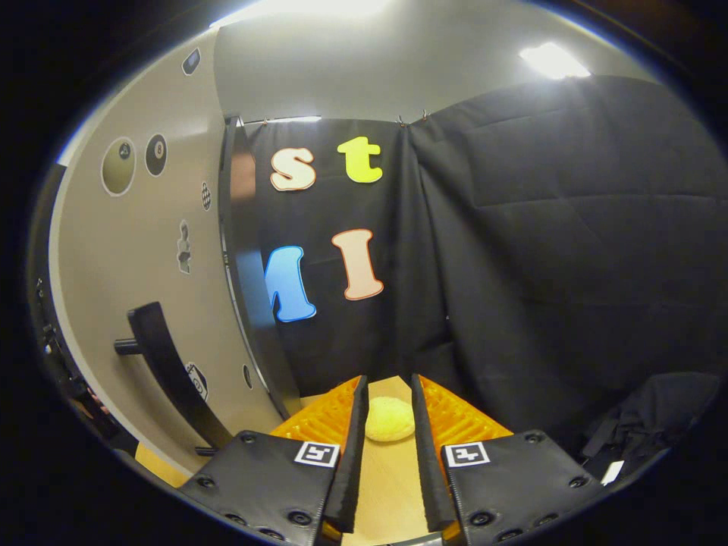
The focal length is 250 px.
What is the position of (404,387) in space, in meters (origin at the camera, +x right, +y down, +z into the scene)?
(0.063, 0.216, 0.359)

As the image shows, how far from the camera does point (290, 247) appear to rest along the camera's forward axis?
0.384 meters

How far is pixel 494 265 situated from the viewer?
0.349 m

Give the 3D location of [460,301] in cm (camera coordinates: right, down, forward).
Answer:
(17.1, 5.7, 40.4)

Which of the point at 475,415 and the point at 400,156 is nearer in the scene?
the point at 475,415

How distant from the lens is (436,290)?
44.2cm

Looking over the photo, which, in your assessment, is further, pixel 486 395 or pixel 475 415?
pixel 486 395

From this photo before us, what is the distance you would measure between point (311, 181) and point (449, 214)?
257 millimetres

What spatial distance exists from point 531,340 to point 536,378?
82 millimetres

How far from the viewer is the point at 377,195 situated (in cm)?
44.4

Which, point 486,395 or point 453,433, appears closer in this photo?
point 453,433

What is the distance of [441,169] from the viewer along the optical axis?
39.7 cm

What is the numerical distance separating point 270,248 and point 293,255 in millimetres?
41

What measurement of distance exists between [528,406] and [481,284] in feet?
0.912

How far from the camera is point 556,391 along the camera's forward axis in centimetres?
25.9

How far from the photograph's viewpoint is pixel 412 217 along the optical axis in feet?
1.470

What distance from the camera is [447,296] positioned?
0.422 meters
